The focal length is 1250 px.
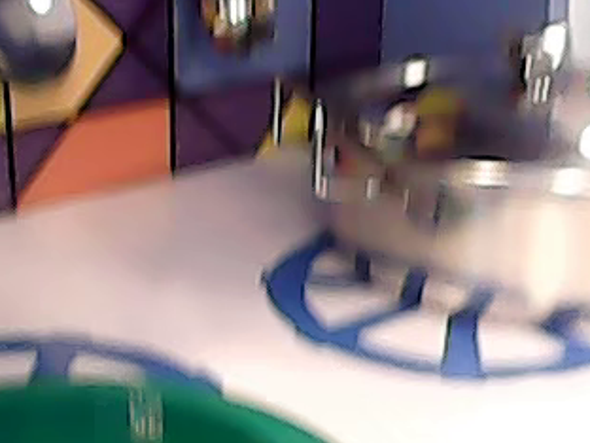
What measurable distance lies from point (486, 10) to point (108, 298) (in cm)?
14.8

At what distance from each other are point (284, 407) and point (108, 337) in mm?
49

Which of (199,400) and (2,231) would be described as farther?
(2,231)

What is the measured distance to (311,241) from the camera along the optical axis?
32.5 cm

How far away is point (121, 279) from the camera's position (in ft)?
0.973

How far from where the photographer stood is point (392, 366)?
0.840 feet

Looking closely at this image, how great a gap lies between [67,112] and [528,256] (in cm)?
13.4

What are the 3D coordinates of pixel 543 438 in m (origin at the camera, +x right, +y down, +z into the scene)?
(0.046, 0.040, 0.229)

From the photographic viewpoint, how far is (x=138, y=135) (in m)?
0.352

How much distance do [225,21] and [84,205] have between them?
6.6cm

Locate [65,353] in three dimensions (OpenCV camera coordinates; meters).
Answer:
(-0.048, 0.027, 0.257)

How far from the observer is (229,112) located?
369 mm

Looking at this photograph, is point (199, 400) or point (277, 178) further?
point (277, 178)

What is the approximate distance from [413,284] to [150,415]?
3.81 inches

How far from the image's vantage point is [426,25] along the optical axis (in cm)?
38.1

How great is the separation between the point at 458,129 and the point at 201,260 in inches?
2.85

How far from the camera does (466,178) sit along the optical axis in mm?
261

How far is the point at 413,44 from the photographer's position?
1.269ft

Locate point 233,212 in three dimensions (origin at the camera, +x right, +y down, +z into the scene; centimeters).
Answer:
(-1.7, -0.2, 34.4)

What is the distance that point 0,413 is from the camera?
204 millimetres

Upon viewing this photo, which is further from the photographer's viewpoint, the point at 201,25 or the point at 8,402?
the point at 201,25
